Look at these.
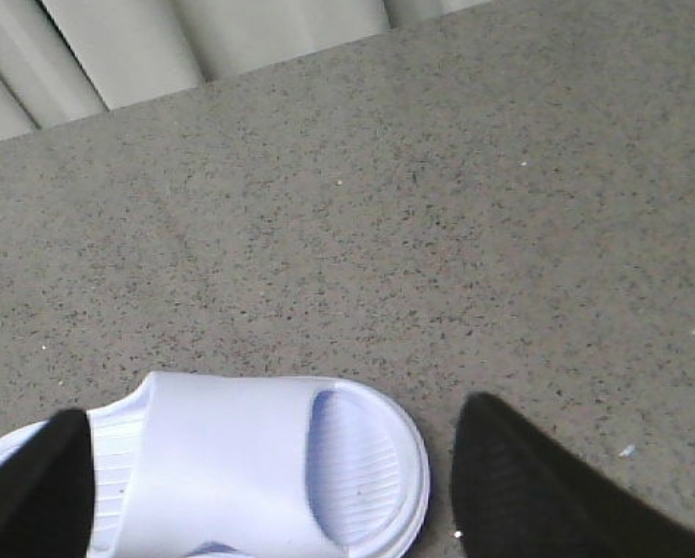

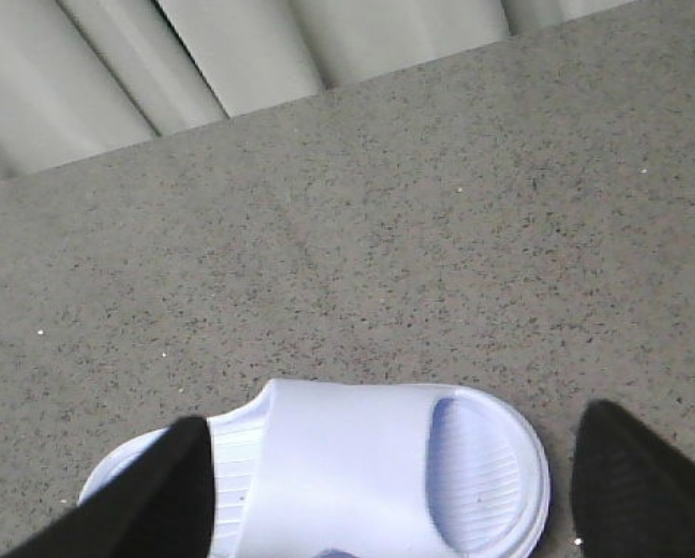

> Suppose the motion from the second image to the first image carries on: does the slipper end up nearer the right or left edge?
Left.
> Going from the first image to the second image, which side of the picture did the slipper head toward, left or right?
Right.
